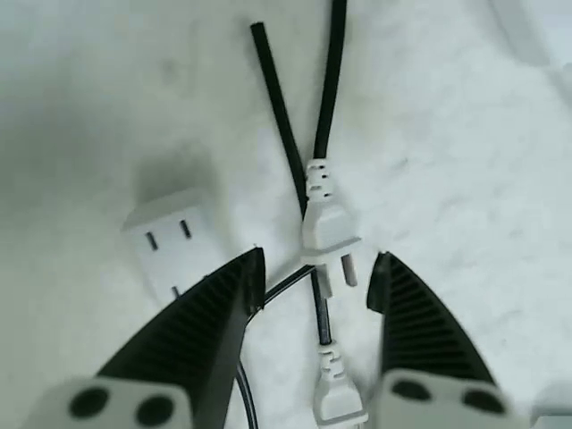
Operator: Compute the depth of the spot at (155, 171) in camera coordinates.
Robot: 16.0 cm
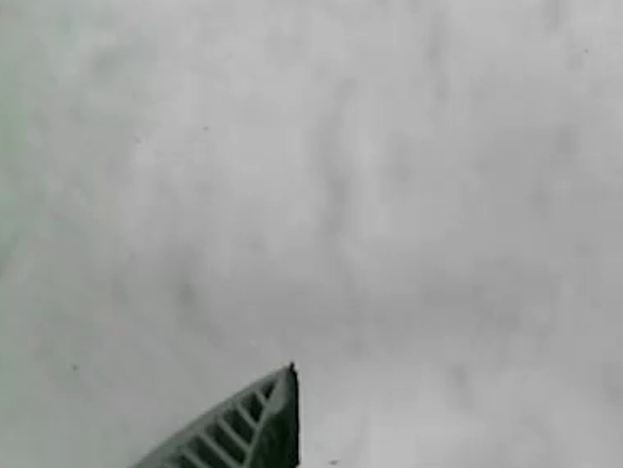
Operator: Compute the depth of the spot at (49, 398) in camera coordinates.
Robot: 16.4 cm
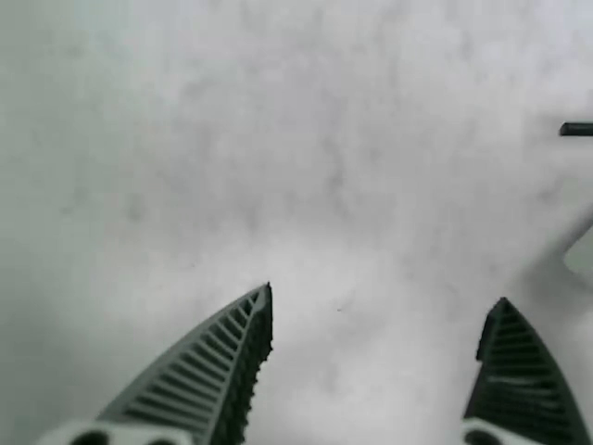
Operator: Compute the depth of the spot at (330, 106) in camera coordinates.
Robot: 14.9 cm
